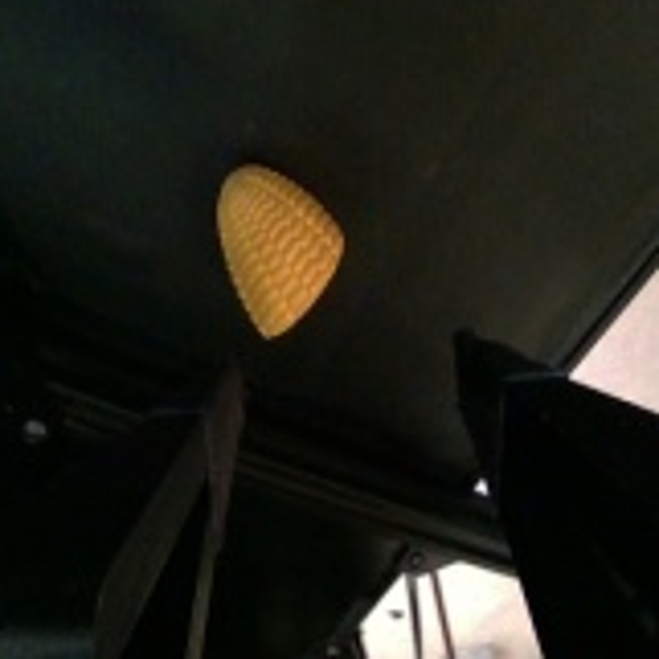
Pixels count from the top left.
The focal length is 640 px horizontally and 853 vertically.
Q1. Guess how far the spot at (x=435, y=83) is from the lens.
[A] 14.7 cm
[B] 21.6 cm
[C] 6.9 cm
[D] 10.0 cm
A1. B

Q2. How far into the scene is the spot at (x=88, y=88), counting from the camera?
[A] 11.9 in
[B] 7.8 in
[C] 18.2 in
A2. B

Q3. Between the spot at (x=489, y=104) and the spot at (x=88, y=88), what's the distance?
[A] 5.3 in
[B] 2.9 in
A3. A

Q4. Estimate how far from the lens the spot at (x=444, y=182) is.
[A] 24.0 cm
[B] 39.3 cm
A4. A

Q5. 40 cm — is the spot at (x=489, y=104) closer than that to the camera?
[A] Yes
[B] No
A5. A

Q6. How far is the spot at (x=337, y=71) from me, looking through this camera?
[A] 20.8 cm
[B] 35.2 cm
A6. A

